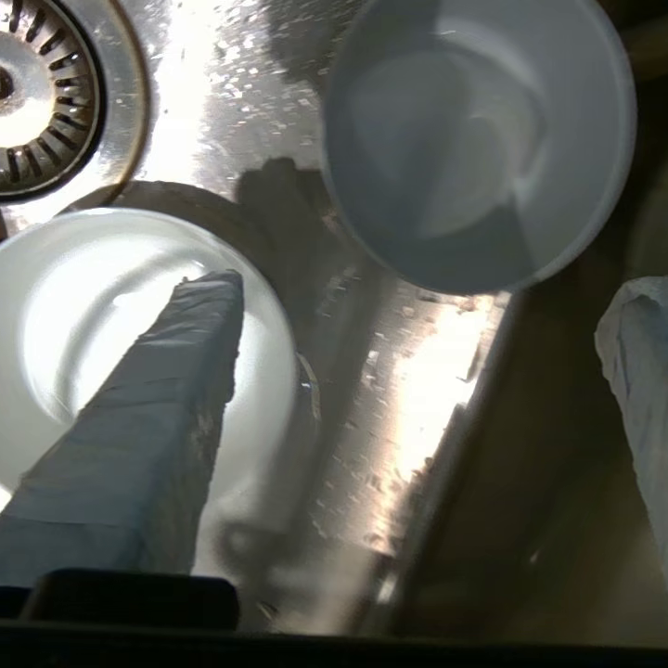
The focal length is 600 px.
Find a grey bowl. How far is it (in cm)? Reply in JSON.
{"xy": [478, 139], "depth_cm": 27.1}
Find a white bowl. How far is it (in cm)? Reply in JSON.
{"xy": [52, 326], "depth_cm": 24.8}
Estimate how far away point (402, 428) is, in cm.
29.9
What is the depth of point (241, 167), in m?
0.25
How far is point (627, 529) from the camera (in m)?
0.21
